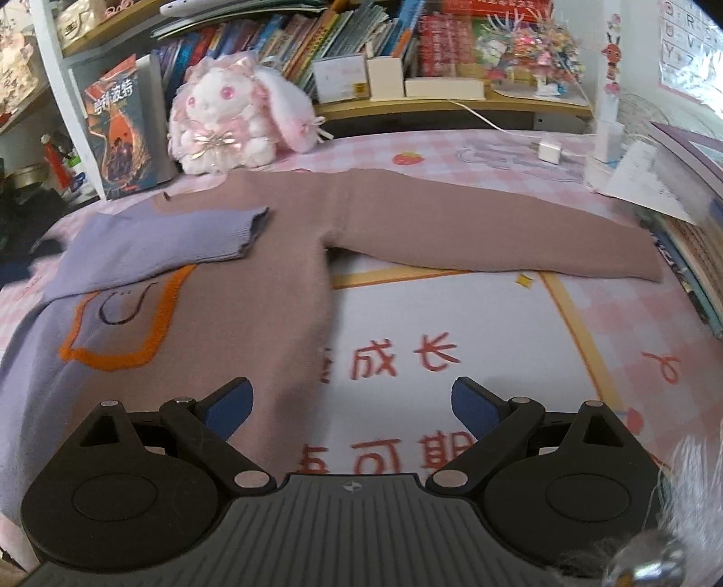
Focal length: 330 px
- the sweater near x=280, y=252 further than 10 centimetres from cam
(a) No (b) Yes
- b
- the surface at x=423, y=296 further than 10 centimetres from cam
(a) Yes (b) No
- a
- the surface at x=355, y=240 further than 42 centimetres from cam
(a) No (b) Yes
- a
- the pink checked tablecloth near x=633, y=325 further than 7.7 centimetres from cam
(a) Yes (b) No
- a
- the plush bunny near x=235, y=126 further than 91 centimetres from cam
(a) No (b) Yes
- a
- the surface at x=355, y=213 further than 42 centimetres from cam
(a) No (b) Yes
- a
